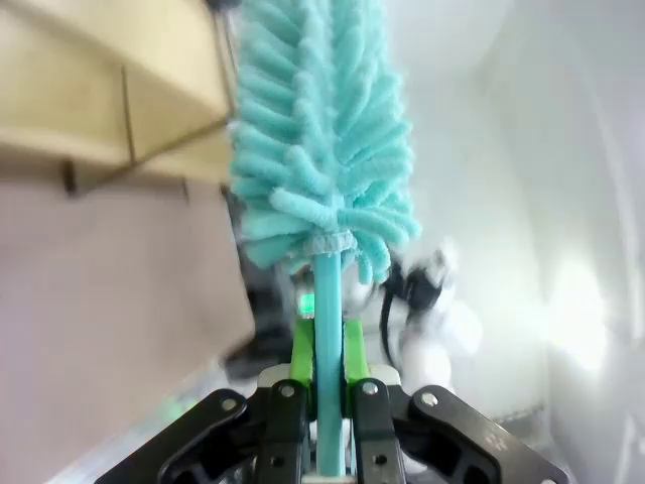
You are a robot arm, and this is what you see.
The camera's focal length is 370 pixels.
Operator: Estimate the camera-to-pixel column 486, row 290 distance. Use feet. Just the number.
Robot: 10.6
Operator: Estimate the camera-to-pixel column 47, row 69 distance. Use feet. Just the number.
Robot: 1.1
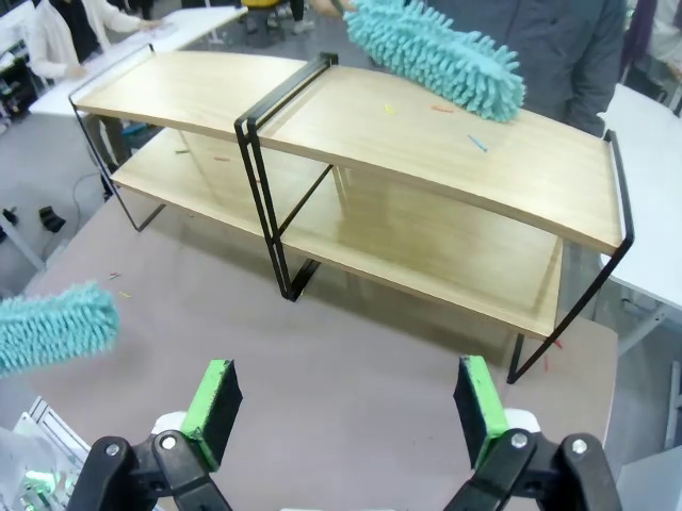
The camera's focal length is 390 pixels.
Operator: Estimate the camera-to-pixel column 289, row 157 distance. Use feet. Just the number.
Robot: 2.2
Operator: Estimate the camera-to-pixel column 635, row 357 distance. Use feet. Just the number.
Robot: 4.4
